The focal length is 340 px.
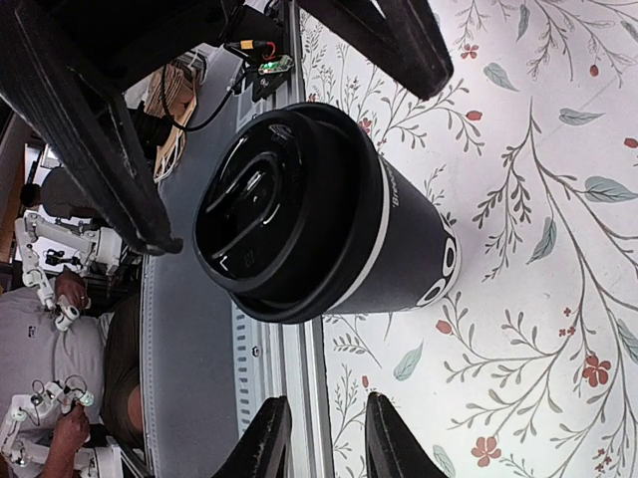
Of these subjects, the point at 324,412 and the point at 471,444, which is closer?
the point at 471,444

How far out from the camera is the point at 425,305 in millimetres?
182

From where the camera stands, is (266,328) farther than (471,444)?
Yes

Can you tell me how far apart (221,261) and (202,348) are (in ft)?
1.09

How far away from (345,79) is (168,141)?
1.775ft

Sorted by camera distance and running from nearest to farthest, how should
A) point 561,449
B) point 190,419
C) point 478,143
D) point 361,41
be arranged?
point 361,41
point 561,449
point 478,143
point 190,419

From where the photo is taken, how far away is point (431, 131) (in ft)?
0.71

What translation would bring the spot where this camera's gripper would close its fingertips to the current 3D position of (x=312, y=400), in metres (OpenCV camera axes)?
(-0.008, 0.078, 0.156)

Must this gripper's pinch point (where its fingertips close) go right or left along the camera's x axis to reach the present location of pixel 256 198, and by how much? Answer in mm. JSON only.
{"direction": "left", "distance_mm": 22}

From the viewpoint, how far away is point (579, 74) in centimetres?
14.1

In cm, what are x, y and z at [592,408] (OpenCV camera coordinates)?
(13.0, 8.2, 11.2)

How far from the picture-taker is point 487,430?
149 millimetres

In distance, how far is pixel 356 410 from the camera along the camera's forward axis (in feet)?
0.71

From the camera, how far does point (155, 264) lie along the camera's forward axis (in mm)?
625

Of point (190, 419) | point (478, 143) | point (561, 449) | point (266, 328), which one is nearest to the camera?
point (561, 449)

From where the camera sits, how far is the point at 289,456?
9.98 inches

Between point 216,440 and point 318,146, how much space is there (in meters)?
0.38

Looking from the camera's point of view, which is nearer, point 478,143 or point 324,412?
point 478,143

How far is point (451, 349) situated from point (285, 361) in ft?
0.50

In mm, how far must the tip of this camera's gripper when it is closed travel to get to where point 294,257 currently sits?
48

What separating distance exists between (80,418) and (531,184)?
1.09 meters

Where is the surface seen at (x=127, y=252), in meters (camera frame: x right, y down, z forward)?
(-0.501, 0.040, 0.783)

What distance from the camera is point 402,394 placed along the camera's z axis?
0.635 ft

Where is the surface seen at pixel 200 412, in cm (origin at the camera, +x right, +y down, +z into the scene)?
(-15.5, 22.8, 38.2)

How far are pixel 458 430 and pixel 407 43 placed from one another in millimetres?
190

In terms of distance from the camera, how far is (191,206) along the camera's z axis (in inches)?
20.30

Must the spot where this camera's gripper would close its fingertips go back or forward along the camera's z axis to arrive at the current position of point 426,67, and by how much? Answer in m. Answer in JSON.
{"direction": "back", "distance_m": 0.022}
